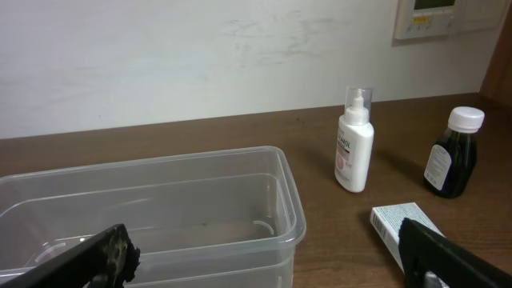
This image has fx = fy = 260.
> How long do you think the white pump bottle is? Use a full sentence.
The real-world length of the white pump bottle comes to approximately 0.139 m.
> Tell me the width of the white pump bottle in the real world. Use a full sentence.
For the white pump bottle, the width is 0.044 m.
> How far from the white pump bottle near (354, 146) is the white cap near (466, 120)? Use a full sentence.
The white cap and the white pump bottle sit about 0.121 m from each other.
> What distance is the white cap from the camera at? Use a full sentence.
Looking through the camera, the white cap is about 0.288 m away.
